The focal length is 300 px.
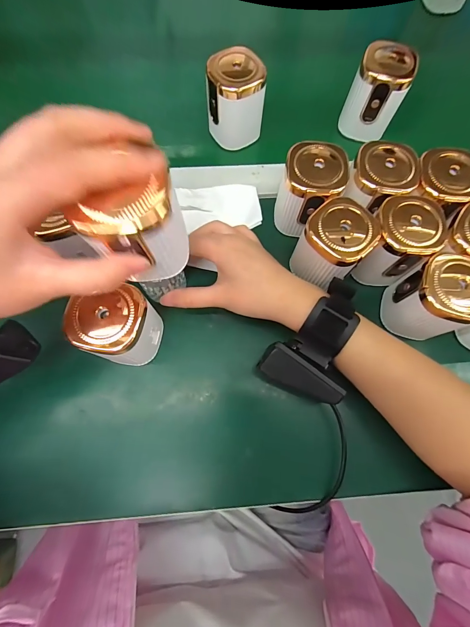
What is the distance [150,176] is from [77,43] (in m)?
0.693

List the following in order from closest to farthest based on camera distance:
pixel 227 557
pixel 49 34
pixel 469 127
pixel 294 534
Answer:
1. pixel 227 557
2. pixel 294 534
3. pixel 49 34
4. pixel 469 127

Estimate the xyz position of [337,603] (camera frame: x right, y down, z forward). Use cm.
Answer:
(7.9, 22.6, 23.5)

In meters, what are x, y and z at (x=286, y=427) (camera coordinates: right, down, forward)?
(0.047, 0.102, 0.270)

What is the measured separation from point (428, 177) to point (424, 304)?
114 millimetres

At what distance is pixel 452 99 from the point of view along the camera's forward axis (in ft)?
3.239

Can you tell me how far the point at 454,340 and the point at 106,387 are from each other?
328 mm

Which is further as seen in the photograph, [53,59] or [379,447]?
[53,59]

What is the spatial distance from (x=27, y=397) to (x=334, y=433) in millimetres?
281

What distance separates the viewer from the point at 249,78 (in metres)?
0.291

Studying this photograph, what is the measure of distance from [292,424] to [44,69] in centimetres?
78.9

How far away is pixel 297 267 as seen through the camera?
11.62 inches

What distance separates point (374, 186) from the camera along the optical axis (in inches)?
10.24

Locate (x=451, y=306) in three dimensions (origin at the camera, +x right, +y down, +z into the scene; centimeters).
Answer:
(16.2, -0.5, 22.5)

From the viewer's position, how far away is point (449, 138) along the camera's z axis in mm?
1037

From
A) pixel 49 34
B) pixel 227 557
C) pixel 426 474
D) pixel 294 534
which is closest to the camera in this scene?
pixel 426 474

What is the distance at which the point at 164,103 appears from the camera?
71.0cm

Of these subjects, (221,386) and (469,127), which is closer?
(221,386)

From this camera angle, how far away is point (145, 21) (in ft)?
1.966

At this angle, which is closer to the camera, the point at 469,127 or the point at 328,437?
the point at 328,437

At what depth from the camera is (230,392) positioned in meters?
0.277

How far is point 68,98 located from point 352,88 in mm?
612

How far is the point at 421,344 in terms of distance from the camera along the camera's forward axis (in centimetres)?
29.2
